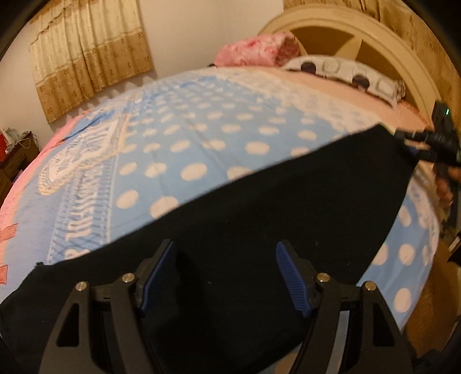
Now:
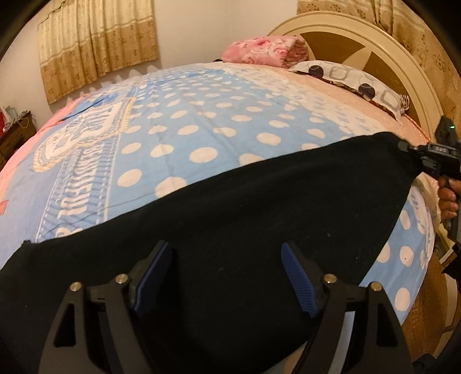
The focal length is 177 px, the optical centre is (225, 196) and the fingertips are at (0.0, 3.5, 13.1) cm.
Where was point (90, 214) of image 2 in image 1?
[95, 236]
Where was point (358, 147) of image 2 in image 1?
[352, 145]
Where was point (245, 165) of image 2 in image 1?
[233, 179]
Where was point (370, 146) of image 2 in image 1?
[364, 142]
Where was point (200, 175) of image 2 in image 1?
[190, 193]
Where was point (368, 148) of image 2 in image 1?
[362, 144]
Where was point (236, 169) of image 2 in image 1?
[224, 184]
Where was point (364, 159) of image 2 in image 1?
[356, 158]
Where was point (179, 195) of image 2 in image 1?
[173, 212]
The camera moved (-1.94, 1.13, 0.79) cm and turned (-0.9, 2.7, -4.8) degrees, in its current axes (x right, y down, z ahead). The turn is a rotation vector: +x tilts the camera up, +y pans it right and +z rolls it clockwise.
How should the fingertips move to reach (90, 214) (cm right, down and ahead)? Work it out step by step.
Same point in image 1: (95, 236)
Lens distortion: too large to triangulate
Depth by eye ≈ 14.3 cm
Right of the camera ≈ -13.9 cm
Down from the camera ≈ 1.9 cm
From the fingertips = (right, down, depth) − fingertips = (-13.9, 1.9, 14.3) − (0.0, 3.5, 13.1) = (-13.9, -1.6, 1.2) cm
If I closed now, would that point be between the fingertips? no
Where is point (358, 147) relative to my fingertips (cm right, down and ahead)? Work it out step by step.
Same point in image 1: (352, 145)
Lens distortion: too large to triangulate
Depth by eye ≈ 18.6 cm
Right of the camera ≈ 18.6 cm
Down from the camera ≈ -6.9 cm
From the fingertips = (right, down, depth) − fingertips = (18.6, -6.9, 18.6) − (0.0, 3.5, 13.1) = (18.6, -10.4, 5.5) cm
If I closed now, would that point be between the fingertips? no
